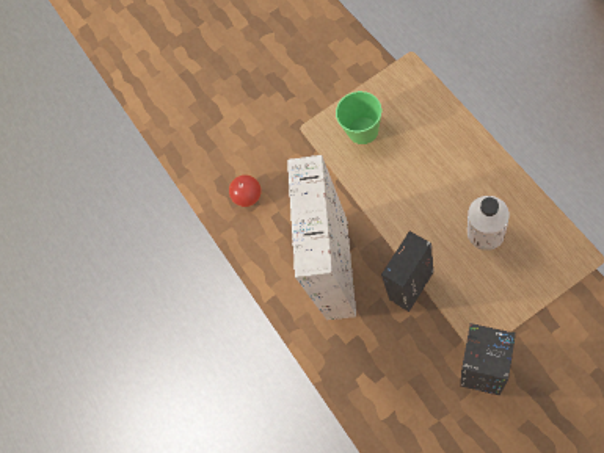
the depth at the box at x=408, y=270? Use m. No need to be exact. 1.1 m
From where the camera is, is the point at x=582, y=204 the more distant one compared to the bottle at x=487, y=223? yes
From the camera, how far is the point at x=386, y=39? Use m. No need to be exact. 2.5 m
Can you tell me which is farther away, the point at x=422, y=275 or the point at x=523, y=151? the point at x=523, y=151
Camera distance of the point at x=132, y=196? Use m. No need to be exact. 2.5 m
